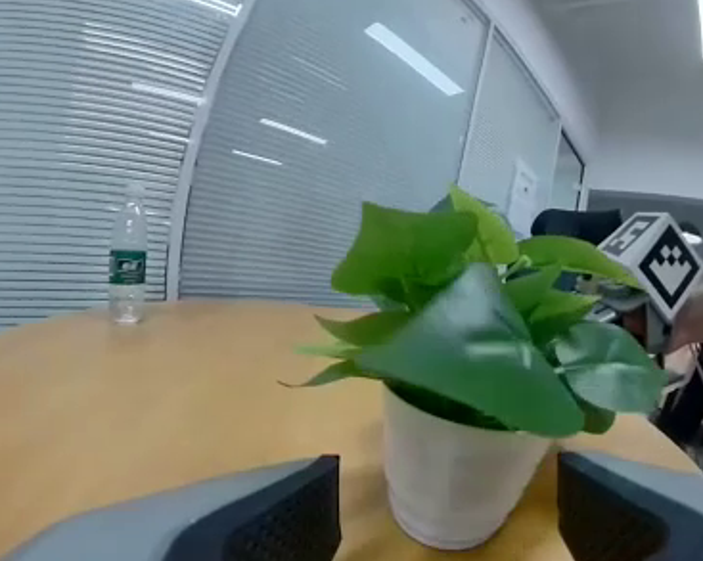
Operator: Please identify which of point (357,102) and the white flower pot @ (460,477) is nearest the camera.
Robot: white flower pot @ (460,477)
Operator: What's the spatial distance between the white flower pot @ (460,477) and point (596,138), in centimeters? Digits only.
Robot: 388.4
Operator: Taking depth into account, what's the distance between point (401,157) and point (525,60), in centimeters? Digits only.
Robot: 138.0
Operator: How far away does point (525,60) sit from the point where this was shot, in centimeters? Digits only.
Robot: 150.0
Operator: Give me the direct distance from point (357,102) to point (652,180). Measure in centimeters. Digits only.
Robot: 307.8
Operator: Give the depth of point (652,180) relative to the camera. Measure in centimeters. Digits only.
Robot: 185.6
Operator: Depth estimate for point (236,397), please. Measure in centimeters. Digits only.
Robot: 30.1
